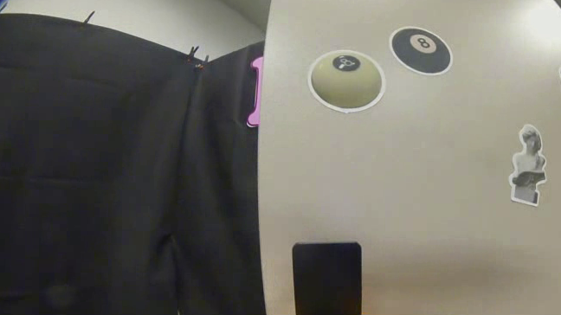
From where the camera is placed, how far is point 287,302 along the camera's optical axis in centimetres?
14.4

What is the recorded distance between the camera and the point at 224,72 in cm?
109.8

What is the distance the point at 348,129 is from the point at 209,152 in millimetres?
875

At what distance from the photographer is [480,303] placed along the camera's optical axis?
13.5 cm

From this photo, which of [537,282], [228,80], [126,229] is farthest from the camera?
[228,80]

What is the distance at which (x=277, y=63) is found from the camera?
19.0cm

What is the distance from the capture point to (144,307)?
29.24 inches

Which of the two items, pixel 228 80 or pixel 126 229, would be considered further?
pixel 228 80

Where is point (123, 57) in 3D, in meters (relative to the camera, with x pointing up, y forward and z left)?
(0.464, 0.903, 0.617)

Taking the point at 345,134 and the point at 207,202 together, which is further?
the point at 207,202

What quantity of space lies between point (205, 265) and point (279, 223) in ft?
2.759

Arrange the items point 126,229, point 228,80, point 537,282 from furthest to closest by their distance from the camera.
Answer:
1. point 228,80
2. point 126,229
3. point 537,282

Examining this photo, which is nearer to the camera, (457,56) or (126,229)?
(457,56)

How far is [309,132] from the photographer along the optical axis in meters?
0.175

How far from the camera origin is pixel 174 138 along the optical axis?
1.050 meters

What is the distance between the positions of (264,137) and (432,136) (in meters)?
0.108

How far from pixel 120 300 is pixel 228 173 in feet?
1.982

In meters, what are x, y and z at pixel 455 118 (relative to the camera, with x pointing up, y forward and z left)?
(0.035, 0.166, -0.116)

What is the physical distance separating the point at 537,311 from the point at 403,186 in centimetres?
17.7

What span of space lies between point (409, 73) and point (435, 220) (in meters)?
0.118

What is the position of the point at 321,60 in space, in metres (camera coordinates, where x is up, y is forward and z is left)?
(0.079, 0.188, -0.025)

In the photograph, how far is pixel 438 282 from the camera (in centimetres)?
14.4

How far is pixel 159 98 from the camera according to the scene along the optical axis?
41.10 inches
